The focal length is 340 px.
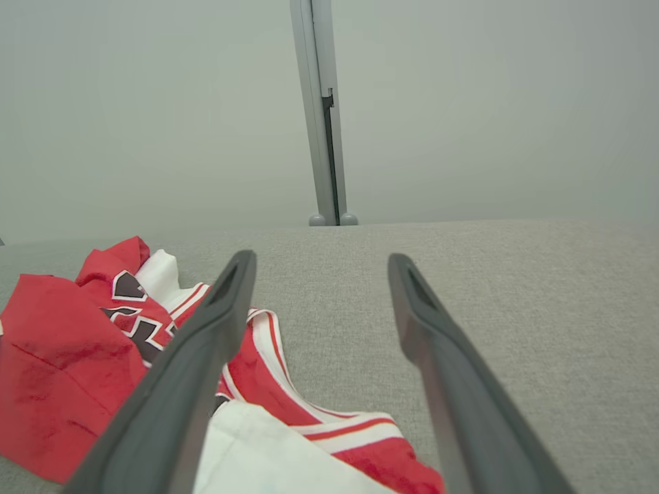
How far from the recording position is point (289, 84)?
611 millimetres

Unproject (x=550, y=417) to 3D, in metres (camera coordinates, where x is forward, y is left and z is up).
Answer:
(0.195, -0.131, -0.101)

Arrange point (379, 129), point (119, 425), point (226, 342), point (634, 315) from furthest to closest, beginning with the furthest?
point (379, 129)
point (634, 315)
point (226, 342)
point (119, 425)

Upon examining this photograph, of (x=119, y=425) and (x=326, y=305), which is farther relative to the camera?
(x=326, y=305)

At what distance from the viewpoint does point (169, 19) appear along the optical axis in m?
0.577

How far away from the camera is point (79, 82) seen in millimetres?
656

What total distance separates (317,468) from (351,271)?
0.193 m

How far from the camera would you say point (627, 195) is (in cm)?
62.9

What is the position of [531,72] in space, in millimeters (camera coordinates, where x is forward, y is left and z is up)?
(548, -337, 292)

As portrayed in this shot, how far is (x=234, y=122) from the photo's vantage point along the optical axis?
0.660 meters

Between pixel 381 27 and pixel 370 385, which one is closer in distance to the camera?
pixel 370 385

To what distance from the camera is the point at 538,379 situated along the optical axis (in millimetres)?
217

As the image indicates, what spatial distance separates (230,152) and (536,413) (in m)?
0.666

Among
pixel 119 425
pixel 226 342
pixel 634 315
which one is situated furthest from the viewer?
pixel 634 315

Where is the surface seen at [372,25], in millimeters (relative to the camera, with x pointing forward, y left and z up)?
(545, -71, 368)

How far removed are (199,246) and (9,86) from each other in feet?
2.220

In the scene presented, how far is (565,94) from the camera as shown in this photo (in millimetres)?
558

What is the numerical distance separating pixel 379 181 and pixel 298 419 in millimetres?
560

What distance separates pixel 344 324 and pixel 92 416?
179mm

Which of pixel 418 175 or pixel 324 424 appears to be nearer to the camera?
pixel 324 424

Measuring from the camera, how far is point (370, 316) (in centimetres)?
27.8

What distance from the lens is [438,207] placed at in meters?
0.699

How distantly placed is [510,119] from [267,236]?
48.1cm
